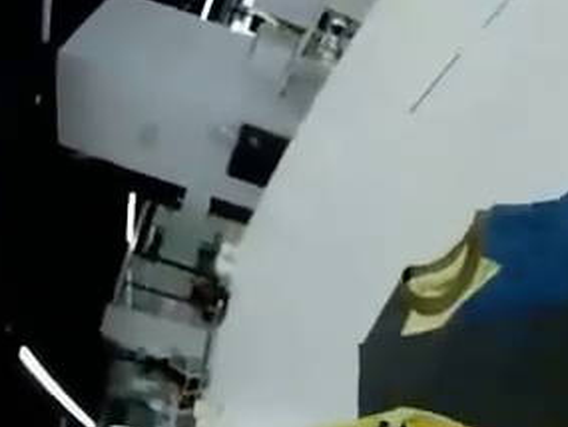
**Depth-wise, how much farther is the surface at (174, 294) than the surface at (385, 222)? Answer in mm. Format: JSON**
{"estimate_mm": 6598}

